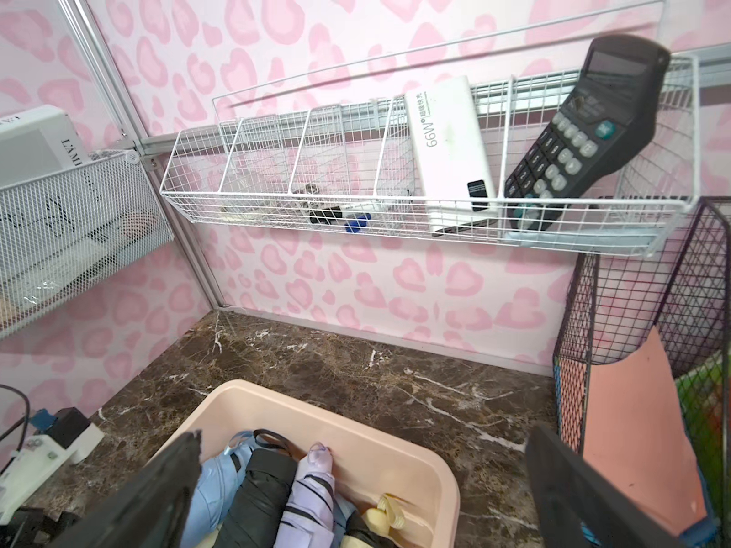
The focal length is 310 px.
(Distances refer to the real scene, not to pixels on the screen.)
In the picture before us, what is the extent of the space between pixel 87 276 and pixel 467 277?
2.079ft

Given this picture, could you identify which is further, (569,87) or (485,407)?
(485,407)

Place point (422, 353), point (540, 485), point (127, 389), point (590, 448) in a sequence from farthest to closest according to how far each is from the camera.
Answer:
point (127, 389)
point (422, 353)
point (590, 448)
point (540, 485)

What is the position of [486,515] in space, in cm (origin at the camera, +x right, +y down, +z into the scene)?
(2.5, 4.8, 6.6)

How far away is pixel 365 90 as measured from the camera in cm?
42.1

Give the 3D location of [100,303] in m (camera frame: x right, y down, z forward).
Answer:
(-0.549, 0.058, 0.599)

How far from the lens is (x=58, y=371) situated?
1.779ft

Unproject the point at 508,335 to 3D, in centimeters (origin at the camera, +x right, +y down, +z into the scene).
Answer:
(23.8, 9.6, 53.1)

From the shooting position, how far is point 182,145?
572 millimetres

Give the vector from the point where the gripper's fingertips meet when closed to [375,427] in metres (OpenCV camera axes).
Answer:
(0.015, 0.164, 0.370)

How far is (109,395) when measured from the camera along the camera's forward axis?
622mm

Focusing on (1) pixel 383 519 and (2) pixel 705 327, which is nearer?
(1) pixel 383 519

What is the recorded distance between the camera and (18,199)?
1.315ft

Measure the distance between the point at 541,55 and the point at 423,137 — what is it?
0.532 ft

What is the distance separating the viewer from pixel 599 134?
0.239 m

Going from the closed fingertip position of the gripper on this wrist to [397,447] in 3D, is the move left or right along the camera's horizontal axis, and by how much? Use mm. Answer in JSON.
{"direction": "right", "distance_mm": 29}

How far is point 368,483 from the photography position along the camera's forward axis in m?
0.338

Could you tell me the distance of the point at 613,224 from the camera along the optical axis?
239mm

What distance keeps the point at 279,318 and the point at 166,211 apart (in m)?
0.347

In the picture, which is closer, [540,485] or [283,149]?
[540,485]

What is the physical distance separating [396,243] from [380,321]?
17.3cm

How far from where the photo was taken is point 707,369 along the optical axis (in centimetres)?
36.2

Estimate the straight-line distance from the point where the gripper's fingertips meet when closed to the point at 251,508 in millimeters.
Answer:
36

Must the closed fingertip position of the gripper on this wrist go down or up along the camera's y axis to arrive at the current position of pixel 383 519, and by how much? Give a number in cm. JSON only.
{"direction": "down", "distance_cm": 18.7}

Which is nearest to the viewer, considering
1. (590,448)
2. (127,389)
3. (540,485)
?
(540,485)

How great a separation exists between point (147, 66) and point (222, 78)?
17.4 cm

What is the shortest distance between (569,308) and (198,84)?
685mm
